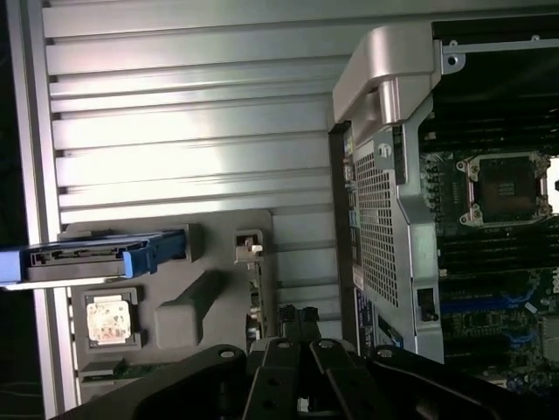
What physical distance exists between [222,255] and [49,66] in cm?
27.8

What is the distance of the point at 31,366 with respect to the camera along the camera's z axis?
1194mm

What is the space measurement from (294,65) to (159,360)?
0.349 meters

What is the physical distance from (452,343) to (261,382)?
348 millimetres

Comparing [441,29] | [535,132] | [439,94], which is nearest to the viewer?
[441,29]

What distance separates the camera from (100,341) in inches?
13.87

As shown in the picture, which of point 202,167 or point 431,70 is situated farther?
point 202,167

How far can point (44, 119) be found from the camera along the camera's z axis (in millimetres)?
369

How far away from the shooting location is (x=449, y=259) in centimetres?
35.4

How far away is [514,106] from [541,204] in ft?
0.346

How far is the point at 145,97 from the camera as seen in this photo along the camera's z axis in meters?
0.369

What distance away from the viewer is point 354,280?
1.164 ft

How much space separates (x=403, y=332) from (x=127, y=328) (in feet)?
0.893

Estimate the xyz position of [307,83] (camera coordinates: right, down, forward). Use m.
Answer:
(0.031, -0.141, 0.369)

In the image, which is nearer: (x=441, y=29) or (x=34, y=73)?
(x=441, y=29)

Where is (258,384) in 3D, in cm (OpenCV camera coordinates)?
(-0.5, 4.1, 8.2)

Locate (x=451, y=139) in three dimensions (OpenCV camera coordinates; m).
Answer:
(0.178, -0.077, 0.352)

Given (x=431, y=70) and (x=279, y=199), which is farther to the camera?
(x=279, y=199)

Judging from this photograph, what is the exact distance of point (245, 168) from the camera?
37.1cm

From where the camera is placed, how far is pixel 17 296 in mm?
1180

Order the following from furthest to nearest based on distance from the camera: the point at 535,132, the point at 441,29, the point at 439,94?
1. the point at 535,132
2. the point at 439,94
3. the point at 441,29

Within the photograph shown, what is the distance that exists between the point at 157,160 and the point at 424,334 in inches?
11.94

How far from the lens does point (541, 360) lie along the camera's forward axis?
361mm
